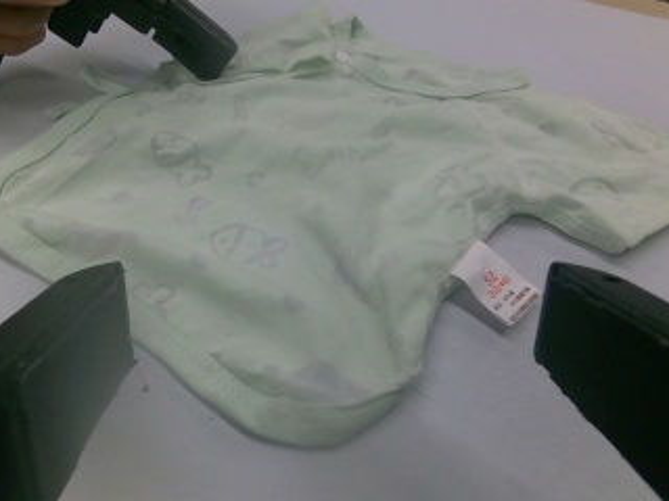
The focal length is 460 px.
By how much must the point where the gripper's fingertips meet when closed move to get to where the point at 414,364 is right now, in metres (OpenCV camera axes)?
(0.026, 0.028, 0.026)

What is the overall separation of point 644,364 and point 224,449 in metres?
0.101

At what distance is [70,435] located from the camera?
0.066 m

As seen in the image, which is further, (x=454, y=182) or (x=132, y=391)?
(x=454, y=182)

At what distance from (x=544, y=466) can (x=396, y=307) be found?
0.059 m

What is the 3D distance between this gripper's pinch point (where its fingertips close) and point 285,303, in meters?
0.046

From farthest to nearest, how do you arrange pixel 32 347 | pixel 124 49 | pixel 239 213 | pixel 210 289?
pixel 124 49, pixel 239 213, pixel 210 289, pixel 32 347

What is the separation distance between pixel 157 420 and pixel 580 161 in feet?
0.674

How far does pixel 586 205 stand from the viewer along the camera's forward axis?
0.184 meters

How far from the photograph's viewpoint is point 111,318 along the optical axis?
7.9 cm

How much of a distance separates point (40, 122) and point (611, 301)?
0.263 m

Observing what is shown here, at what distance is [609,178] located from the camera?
205 millimetres

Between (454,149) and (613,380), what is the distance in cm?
15.6

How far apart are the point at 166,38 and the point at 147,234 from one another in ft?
0.405

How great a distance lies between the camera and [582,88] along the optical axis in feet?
0.878

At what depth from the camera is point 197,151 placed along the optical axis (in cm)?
20.4

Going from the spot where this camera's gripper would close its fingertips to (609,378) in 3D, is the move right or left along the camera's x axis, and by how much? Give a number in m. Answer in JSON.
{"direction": "right", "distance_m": 0.048}

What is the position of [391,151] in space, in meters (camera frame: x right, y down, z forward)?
(0.026, -0.046, 0.214)

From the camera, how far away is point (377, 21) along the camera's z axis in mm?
324

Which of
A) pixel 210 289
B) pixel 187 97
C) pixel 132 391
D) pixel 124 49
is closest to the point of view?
pixel 132 391

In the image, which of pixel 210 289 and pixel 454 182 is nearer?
pixel 210 289

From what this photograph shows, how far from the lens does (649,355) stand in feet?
0.241

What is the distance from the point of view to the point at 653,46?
1.002ft

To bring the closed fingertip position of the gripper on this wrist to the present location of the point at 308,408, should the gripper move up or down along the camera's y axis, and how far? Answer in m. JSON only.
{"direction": "down", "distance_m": 0.039}

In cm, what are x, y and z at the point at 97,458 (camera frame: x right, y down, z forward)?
(-6.6, 5.8, 12.1)

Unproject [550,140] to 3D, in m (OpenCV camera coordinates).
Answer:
(0.103, -0.053, 0.227)

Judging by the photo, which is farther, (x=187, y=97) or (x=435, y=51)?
(x=435, y=51)
